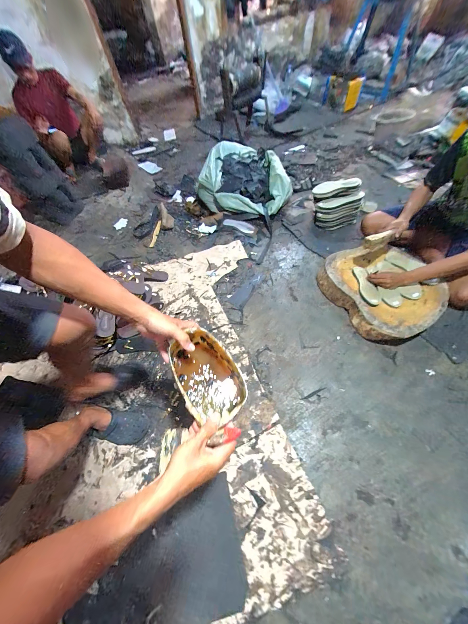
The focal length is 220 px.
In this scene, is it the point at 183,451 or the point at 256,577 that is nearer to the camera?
the point at 183,451

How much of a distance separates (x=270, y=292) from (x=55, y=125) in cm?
234.6

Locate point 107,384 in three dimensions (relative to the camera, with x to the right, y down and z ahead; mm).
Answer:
(-448, 257, 788)

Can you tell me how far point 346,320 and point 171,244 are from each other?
1.11 metres

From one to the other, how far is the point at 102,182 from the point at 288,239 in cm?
179.0

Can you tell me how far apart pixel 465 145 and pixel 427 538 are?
4.264 feet

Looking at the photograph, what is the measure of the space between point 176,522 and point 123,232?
158.4cm

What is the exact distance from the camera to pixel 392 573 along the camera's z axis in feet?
1.99

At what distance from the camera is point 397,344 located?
3.081 feet

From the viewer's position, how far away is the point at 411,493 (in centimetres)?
69.3

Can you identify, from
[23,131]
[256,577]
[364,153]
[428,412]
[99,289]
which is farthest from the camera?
[364,153]

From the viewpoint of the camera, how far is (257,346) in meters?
1.00

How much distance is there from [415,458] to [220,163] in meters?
1.83

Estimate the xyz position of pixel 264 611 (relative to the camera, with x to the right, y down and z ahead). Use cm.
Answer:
(7.8, 77.2, 57.2)

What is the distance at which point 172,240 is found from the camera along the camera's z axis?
1460mm

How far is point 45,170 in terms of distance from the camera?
1493mm

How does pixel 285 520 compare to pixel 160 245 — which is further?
pixel 160 245

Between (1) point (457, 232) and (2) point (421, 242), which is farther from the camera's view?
(2) point (421, 242)

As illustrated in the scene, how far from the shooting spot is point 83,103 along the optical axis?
1.92 meters

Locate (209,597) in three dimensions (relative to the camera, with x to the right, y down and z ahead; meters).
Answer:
(-0.066, 0.759, 0.590)

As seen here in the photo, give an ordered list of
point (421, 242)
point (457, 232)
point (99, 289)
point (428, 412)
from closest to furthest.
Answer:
point (99, 289), point (428, 412), point (457, 232), point (421, 242)

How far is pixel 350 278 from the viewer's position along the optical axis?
41.56 inches

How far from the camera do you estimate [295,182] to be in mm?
1700
